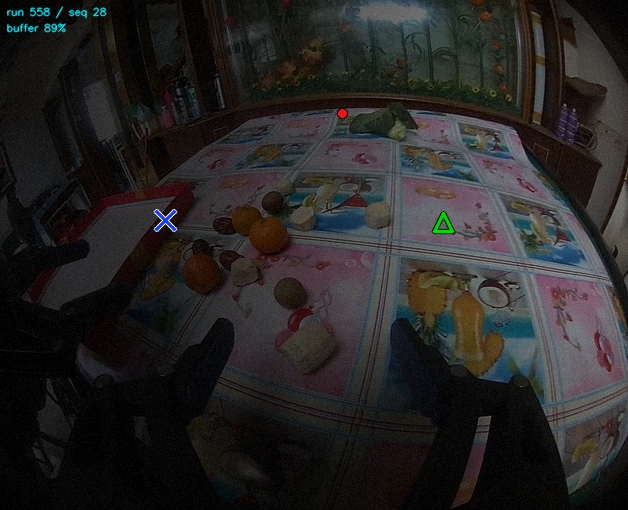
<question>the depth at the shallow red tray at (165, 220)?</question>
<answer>0.270 m</answer>
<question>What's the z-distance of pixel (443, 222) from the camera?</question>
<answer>0.225 m</answer>
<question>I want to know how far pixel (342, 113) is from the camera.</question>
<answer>0.521 m</answer>
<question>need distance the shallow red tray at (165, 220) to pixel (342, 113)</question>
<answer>0.479 m</answer>
